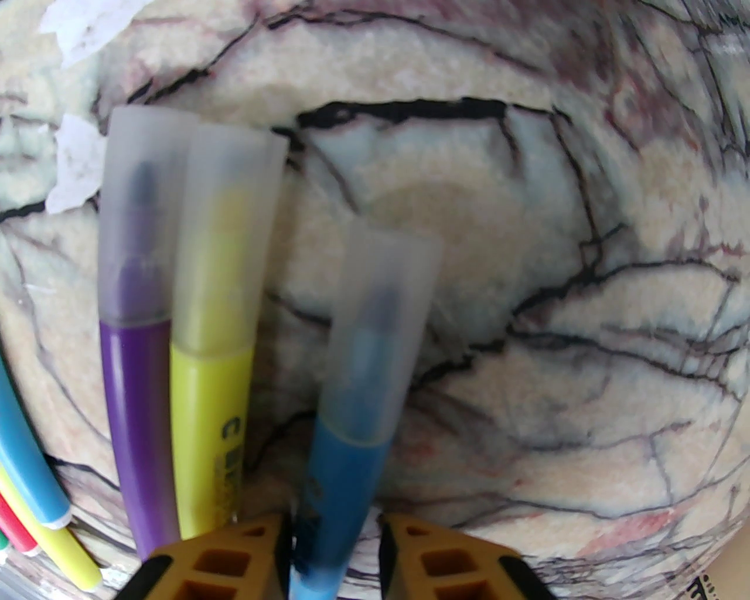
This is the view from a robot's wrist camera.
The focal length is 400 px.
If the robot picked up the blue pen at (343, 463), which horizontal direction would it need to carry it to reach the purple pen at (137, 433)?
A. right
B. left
B
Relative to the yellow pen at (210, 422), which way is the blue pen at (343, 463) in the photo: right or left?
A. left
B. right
B
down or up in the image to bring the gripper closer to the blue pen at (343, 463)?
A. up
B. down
A
